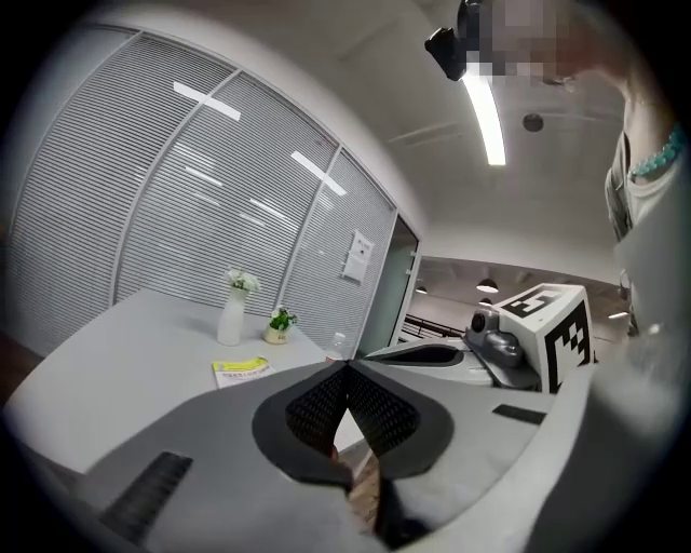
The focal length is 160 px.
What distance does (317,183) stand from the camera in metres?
1.303

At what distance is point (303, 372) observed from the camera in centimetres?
8.7

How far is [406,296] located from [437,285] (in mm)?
3103

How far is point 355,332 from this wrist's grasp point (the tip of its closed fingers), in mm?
1921

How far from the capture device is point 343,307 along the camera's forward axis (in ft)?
5.687

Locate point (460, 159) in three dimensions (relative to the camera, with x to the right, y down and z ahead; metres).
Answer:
(1.850, -1.934, 1.982)

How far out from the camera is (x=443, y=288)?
16.188 ft

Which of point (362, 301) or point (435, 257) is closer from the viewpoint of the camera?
point (362, 301)

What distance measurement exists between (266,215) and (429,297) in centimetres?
586.9

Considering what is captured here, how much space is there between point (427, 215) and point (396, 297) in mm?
1692

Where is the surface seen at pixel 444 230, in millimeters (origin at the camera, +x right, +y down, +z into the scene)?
(1781, -864, 2663)

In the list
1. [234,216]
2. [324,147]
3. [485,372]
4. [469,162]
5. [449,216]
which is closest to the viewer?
[485,372]

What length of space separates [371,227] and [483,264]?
1897 millimetres

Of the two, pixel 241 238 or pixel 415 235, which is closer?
pixel 241 238

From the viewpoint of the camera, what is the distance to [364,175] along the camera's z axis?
1670mm

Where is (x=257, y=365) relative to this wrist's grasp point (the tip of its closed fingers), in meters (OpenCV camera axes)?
(-0.317, 0.251, 0.372)

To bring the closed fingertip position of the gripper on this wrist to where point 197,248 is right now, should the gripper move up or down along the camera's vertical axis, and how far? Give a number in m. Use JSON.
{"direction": "up", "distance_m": 0.233}

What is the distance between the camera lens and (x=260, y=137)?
0.901 meters

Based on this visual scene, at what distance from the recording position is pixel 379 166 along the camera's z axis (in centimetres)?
180.0

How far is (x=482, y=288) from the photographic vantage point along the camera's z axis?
10.840ft

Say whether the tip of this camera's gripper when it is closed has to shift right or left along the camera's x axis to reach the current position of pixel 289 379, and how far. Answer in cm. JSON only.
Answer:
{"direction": "left", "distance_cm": 3.8}

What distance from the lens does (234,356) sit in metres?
0.497

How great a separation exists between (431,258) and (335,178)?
2223 mm

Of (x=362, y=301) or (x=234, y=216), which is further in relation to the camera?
(x=362, y=301)

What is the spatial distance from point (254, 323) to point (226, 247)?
529mm

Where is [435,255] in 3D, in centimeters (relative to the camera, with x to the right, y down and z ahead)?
(156.4, -39.4, 265.2)

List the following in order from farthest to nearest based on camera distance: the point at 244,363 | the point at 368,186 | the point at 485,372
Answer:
the point at 368,186, the point at 244,363, the point at 485,372
